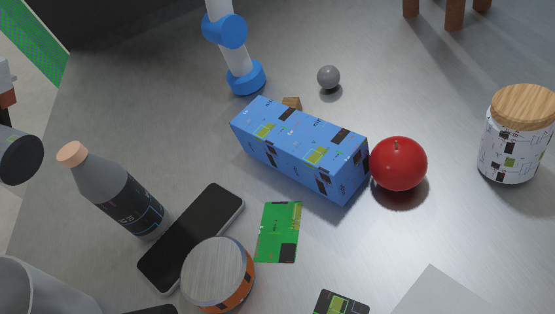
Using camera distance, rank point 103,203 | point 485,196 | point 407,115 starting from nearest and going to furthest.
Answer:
point 485,196 → point 103,203 → point 407,115

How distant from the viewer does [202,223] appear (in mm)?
474

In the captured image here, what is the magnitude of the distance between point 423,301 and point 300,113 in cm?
26.8

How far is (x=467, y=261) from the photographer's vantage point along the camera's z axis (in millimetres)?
351

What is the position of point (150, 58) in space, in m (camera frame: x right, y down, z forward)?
(-0.325, -0.251, 0.870)

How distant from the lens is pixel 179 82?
0.751 metres

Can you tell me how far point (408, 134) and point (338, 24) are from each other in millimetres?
341

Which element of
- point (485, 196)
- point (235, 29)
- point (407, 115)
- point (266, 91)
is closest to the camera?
point (485, 196)

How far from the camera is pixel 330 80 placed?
56.0 cm

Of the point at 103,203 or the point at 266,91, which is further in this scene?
the point at 266,91

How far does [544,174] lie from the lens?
384 mm

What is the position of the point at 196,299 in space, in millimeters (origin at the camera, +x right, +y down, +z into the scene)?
(-89, 157, 375)

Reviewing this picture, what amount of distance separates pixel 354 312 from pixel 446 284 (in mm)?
95

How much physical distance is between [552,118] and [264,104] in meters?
0.334

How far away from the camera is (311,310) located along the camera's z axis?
0.366 m

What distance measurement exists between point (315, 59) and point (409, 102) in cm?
21.6

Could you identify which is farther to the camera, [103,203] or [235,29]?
[235,29]

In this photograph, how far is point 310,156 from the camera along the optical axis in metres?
0.413

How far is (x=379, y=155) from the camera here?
0.397 m

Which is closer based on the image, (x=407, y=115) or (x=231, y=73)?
(x=407, y=115)

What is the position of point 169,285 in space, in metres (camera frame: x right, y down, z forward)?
(-0.136, 0.161, 0.427)

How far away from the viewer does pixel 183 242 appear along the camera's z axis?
1.519ft

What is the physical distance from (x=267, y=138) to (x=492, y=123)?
0.842 feet
